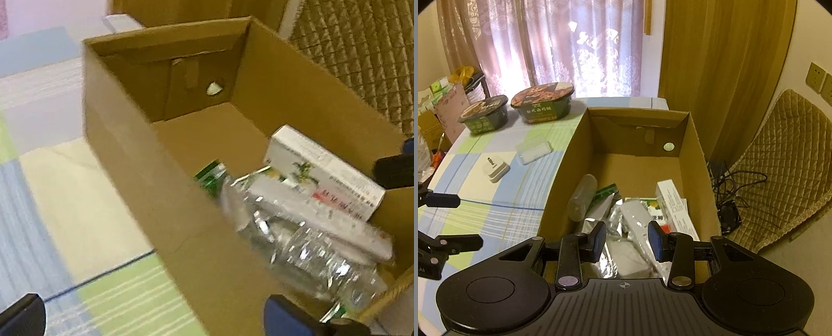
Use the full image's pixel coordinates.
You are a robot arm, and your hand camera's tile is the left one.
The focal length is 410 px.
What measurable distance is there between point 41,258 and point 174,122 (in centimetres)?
23.8

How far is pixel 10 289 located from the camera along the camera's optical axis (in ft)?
0.996

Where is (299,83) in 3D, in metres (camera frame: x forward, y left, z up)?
(0.436, -0.102, 0.093)

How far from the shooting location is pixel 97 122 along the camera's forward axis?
15.35 inches

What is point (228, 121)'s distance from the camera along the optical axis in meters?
0.519

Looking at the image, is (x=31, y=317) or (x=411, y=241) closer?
(x=31, y=317)

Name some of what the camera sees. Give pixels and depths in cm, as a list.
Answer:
- open cardboard box [134, 158]: 33.1 cm
- white medicine box [322, 176]: 38.7 cm

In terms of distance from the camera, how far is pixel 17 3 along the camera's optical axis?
3.702 ft

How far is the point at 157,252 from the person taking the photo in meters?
0.358

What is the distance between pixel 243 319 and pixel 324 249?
0.085 m

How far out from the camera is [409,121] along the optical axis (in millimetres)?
742

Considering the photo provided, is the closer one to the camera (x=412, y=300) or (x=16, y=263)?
(x=16, y=263)

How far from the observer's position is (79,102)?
19.52 inches

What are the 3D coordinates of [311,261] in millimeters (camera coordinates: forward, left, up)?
(290, -78, -67)

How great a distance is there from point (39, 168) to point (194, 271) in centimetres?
21.4

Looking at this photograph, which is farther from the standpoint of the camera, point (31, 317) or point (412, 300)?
point (412, 300)

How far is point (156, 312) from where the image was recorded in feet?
1.053

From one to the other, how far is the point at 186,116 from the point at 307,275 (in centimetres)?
28.1
